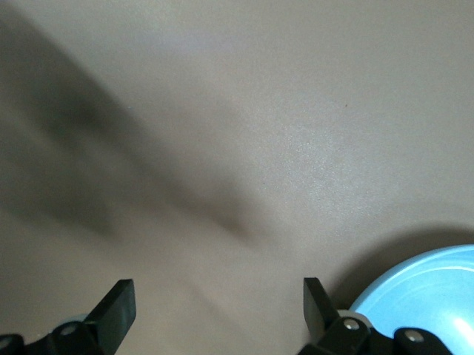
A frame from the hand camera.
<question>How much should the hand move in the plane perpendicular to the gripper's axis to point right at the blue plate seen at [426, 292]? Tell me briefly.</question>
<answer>Adjust 15.1 cm to the right and 3.1 cm down.</answer>
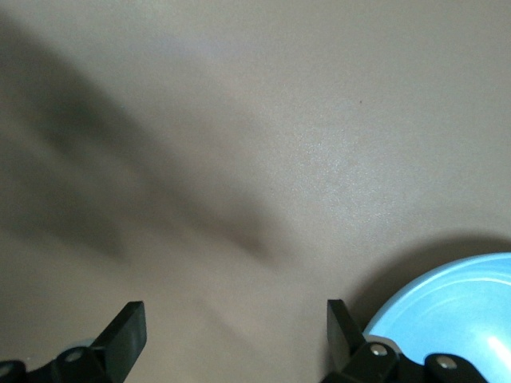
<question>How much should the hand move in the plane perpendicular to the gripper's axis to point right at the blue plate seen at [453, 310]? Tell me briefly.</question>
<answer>Adjust 14.5 cm to the right and 2.6 cm down.</answer>
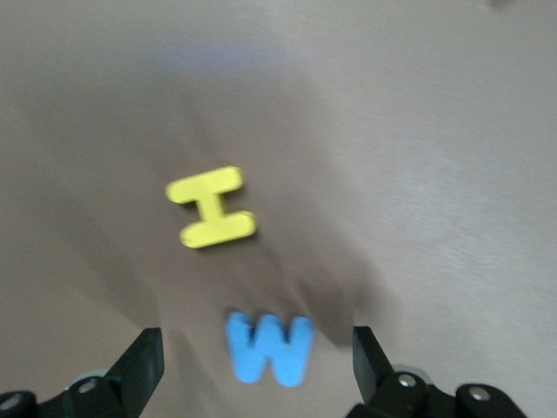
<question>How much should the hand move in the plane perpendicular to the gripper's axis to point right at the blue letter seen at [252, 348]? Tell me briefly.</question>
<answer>Adjust 0.2 cm to the left and 0.3 cm down.</answer>
